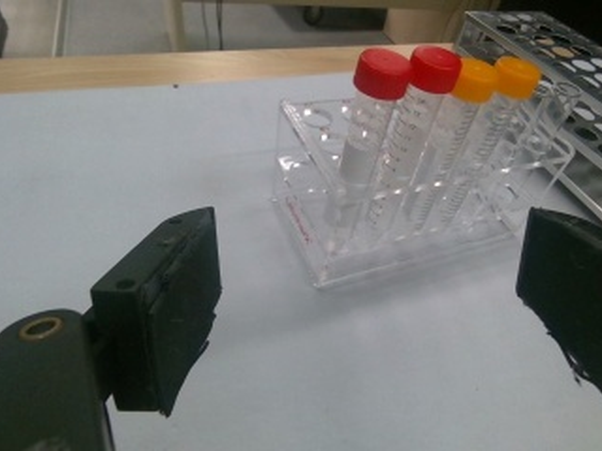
What's the as-the-crow-flies distance from the point at (418, 170) to the point at (407, 416)? Measure in cm. Digits only.
11.8
How far into the scene is the point at (119, 98), counting from the camera? Measure in cm. Digits only.
33.4
Estimate the real-world distance between the point at (236, 294) and the point at (119, 98). Measure in cm. Digits only.
21.0
Tell which is farther away: the point at (236, 294) or the point at (275, 384).
point at (236, 294)
Which is at a greater distance from the camera, the point at (439, 173) or the point at (25, 141)?
point at (25, 141)
How far off is the point at (418, 170) from whoever took this picture? Measure in cm. Digits only.
20.0
How far off is the point at (407, 416) from whoever took this picture? Measure in cm. Digits only.
18.6
